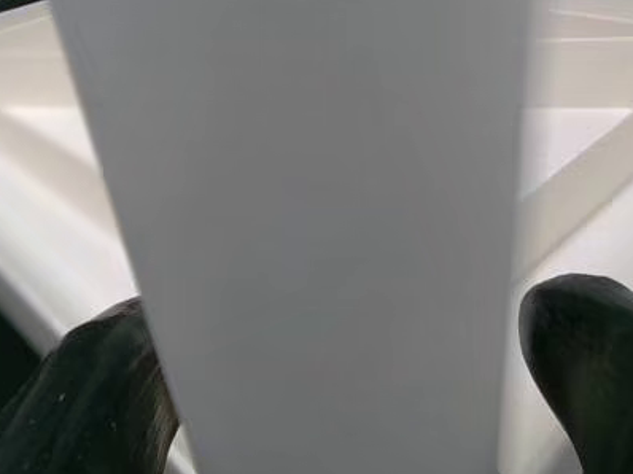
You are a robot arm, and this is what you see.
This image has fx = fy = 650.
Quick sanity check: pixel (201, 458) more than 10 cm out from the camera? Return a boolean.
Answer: false
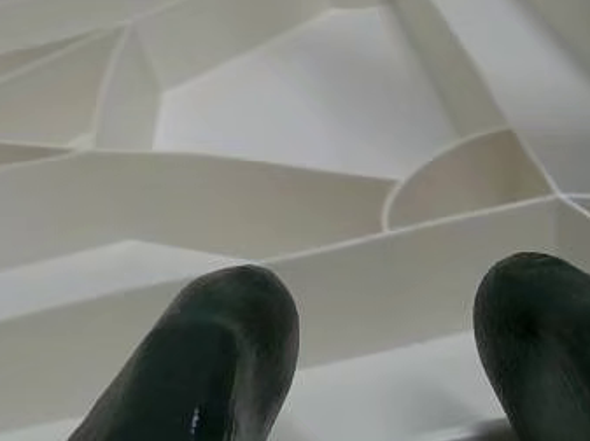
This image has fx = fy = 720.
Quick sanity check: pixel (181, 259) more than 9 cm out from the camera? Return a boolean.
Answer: true
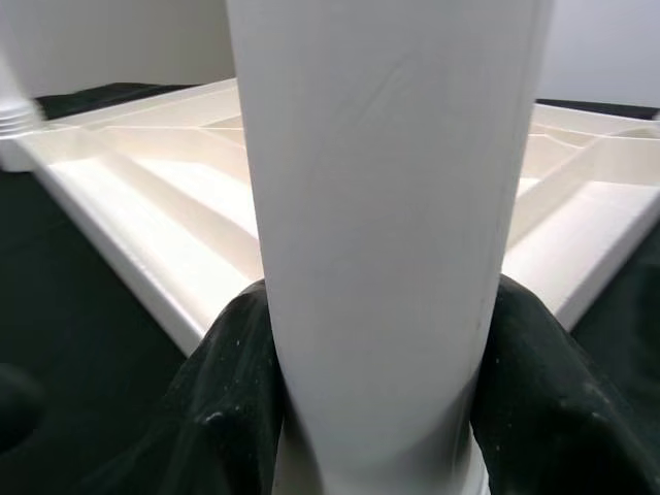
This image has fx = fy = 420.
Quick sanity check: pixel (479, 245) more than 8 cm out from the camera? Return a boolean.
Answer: false
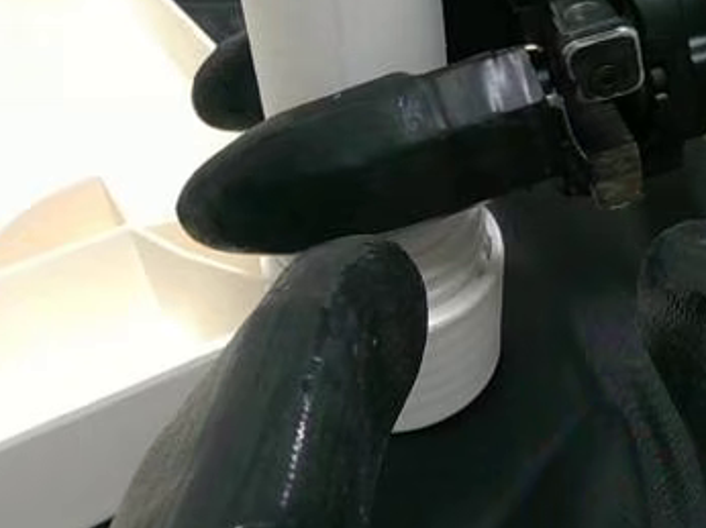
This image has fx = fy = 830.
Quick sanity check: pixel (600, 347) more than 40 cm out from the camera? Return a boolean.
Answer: false
